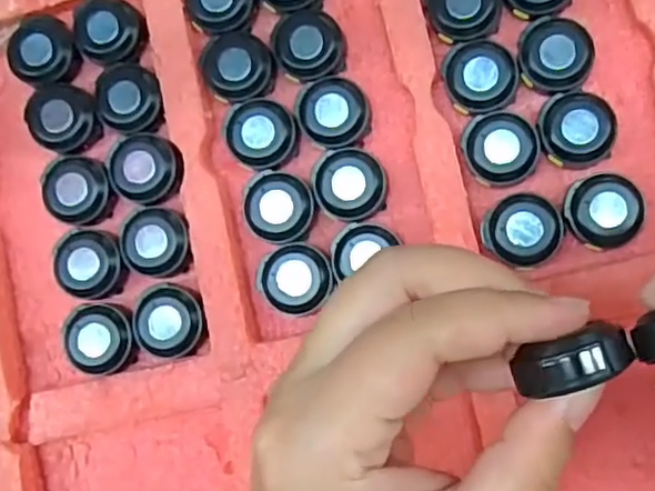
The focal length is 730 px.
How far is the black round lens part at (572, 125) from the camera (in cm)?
28.9
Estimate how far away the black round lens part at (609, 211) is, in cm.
28.3
